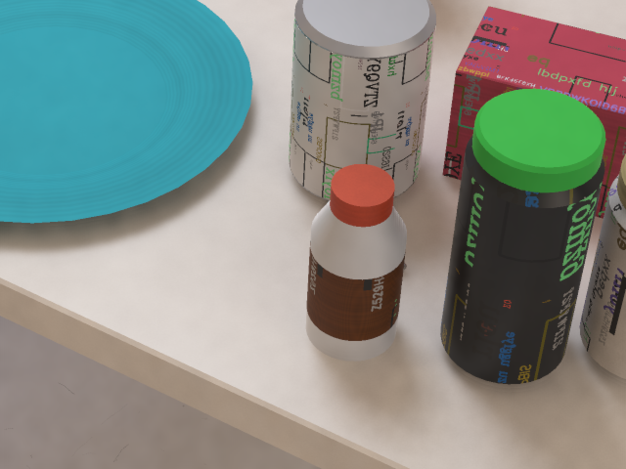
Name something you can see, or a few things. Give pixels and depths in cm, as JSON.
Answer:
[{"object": "bottle", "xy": [356, 266], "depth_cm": 77.7}, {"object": "jar", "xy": [521, 234], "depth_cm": 73.9}]

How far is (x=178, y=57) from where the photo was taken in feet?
3.22

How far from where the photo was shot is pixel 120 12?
1010mm

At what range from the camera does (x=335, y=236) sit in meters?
0.78

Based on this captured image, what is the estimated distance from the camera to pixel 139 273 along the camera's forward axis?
2.827ft

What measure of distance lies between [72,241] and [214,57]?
0.538 feet

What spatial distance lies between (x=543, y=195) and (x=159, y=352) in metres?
0.22

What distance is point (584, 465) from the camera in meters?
0.78

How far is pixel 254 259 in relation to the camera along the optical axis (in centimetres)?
87.3

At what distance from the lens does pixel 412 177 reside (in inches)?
35.79

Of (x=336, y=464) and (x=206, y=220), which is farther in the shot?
(x=206, y=220)

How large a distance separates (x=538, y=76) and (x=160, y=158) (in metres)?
0.21

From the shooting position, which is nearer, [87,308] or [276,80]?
[87,308]

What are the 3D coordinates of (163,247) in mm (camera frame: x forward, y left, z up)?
(876, 79, -7)

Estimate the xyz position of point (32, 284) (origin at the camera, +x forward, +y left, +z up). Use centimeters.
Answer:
(85.2, 14.5, -2.6)

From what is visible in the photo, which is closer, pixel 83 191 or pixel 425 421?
pixel 425 421

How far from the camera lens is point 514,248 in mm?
745

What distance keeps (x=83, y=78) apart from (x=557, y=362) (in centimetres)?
33.8
